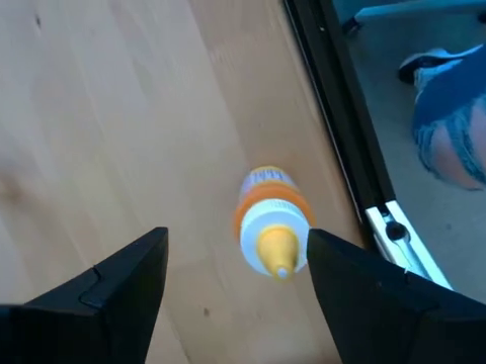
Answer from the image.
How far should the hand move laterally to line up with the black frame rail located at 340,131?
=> right 7.2cm
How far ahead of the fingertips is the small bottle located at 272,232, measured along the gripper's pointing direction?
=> 0.9cm
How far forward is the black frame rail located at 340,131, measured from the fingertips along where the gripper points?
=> 10.4cm
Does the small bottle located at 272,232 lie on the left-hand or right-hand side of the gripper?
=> right
